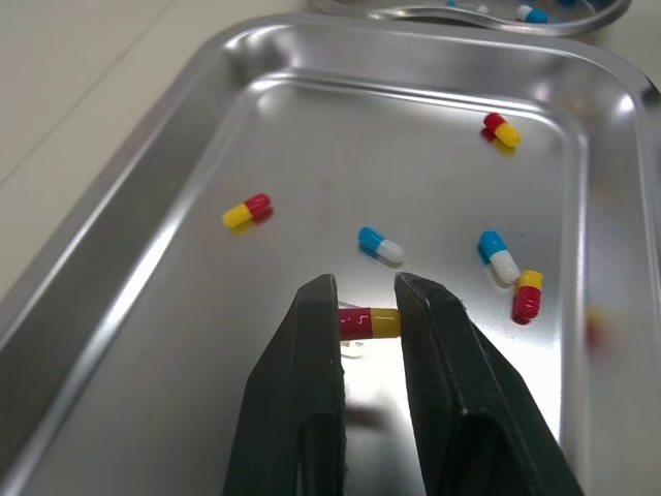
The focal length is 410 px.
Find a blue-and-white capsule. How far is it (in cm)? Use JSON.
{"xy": [494, 248], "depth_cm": 15.4}
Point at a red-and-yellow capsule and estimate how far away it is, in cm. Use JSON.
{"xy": [358, 322], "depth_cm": 9.7}
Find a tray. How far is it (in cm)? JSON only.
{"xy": [138, 324], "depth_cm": 15.5}
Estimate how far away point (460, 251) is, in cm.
16.2
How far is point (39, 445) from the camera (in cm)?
13.5
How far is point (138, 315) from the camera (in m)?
0.158
